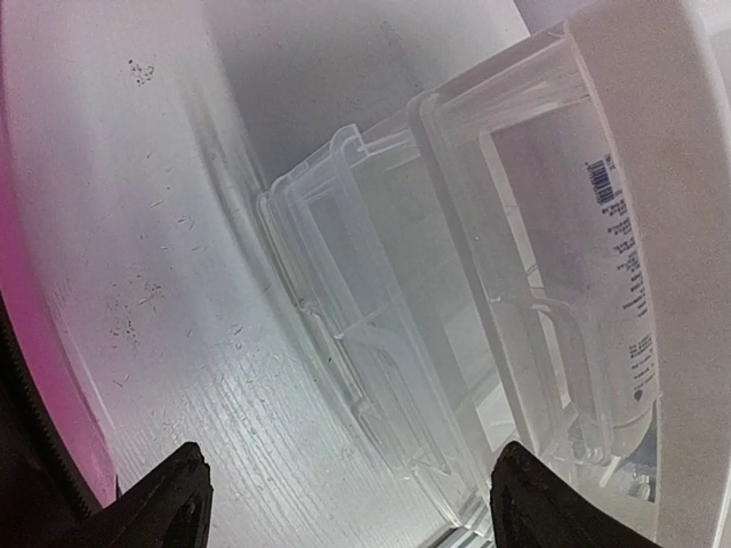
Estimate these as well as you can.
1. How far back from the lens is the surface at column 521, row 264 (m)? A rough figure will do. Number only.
0.14
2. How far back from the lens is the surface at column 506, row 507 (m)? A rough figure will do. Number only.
0.08
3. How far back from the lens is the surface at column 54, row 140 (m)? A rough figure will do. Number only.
0.17
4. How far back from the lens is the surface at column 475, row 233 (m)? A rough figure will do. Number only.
0.15
